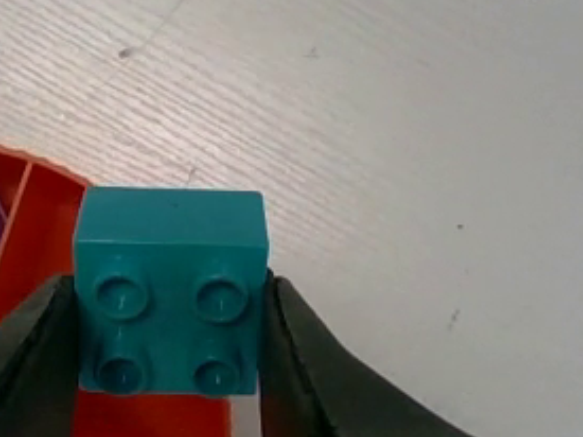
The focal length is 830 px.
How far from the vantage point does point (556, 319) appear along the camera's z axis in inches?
12.63

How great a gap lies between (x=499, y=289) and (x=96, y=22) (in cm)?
17.9

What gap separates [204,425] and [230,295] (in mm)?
85

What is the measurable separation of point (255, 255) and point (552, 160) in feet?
0.70

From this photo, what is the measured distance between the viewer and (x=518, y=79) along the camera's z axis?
320mm

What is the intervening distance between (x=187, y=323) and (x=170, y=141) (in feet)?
0.56

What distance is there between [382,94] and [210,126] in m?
0.07

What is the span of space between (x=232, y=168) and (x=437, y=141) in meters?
0.08

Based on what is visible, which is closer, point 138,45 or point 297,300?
point 297,300

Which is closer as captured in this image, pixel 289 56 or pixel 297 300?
pixel 297 300

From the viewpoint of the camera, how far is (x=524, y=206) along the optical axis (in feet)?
1.05

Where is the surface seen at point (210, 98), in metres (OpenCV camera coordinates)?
(-0.030, -0.044, 0.304)

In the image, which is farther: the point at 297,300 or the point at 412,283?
the point at 412,283

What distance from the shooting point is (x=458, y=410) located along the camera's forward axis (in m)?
0.32

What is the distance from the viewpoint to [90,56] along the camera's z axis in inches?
11.74

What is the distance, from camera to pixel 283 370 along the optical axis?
0.10 m

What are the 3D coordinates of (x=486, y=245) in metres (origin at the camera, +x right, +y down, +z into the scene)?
(0.072, 0.010, 0.318)

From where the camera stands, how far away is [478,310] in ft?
1.04

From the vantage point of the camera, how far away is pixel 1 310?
0.20 meters

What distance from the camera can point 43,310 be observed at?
12.2cm

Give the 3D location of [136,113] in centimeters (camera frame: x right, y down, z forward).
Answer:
(-5.7, -3.8, 30.0)
